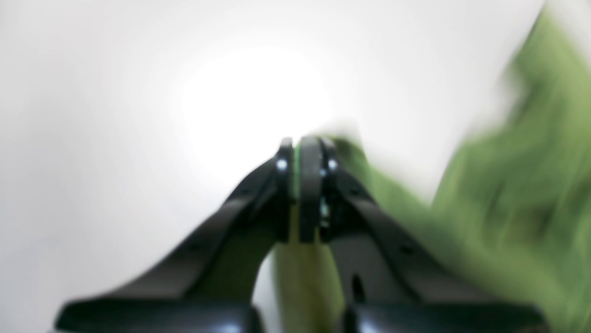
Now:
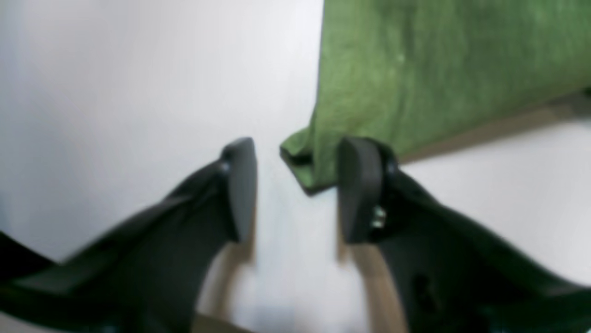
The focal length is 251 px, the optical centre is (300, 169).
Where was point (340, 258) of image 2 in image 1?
out of view
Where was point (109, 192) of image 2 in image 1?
out of view
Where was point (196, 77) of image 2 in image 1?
out of view
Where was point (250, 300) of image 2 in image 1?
out of view
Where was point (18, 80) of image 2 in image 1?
out of view
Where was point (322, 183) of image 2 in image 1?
out of view
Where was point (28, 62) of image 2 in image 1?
out of view
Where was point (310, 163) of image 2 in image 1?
out of view
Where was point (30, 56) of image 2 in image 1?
out of view
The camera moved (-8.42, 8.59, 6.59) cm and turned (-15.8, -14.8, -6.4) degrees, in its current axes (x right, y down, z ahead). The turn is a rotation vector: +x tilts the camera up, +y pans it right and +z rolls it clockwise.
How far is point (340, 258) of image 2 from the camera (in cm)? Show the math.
In image 1: out of view, so can't triangulate
Estimated depth ≈ 12.1 cm
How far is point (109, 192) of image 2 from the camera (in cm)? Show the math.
In image 1: out of view, so can't triangulate
Estimated depth ≈ 13.3 cm
